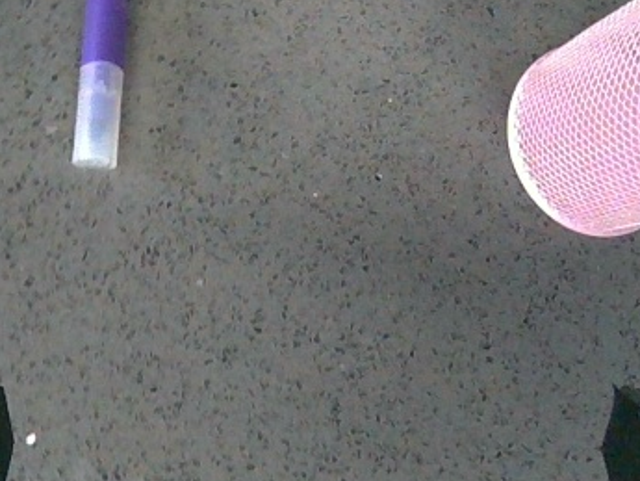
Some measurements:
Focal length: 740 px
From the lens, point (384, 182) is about 28.7 centimetres away.
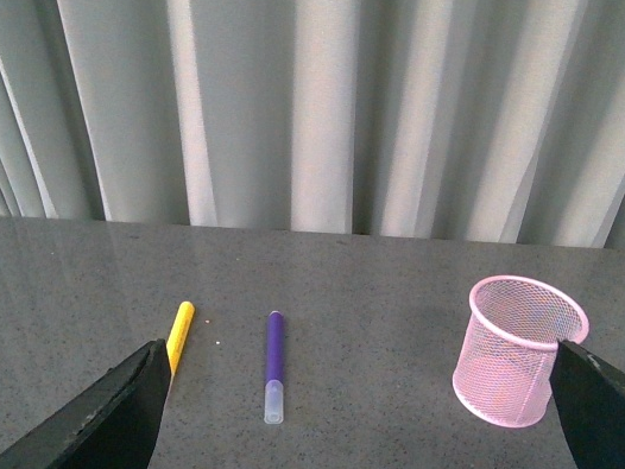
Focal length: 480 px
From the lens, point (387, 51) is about 58.1 centimetres away.
